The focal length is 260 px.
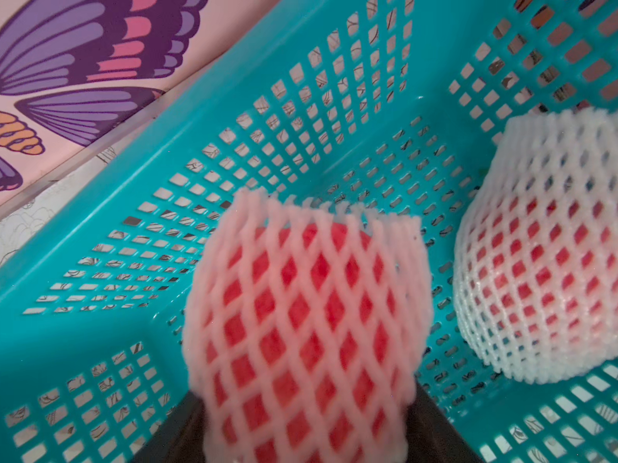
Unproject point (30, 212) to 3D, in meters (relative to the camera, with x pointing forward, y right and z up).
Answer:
(0.247, -0.271, 0.018)

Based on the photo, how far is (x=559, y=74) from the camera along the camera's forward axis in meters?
0.12

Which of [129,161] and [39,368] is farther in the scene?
[39,368]

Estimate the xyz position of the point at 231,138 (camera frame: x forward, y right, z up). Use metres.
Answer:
(0.135, -0.040, 0.045)

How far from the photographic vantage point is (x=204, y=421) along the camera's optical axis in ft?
0.21

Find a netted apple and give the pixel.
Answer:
(307, 320)

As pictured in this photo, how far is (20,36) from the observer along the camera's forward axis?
162 millimetres

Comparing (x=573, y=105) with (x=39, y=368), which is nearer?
(x=573, y=105)

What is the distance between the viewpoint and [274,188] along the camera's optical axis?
0.598 ft

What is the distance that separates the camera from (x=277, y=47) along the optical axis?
10.3 cm

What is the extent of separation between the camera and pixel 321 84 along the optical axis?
0.13 m

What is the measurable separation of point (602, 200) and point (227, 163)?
0.16 meters

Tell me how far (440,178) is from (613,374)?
5.58 inches

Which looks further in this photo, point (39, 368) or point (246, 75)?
point (39, 368)

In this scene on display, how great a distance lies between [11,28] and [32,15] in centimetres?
1.6

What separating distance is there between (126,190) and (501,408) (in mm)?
248

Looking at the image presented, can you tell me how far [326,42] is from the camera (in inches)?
4.48

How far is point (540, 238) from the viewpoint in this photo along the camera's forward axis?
0.11 m
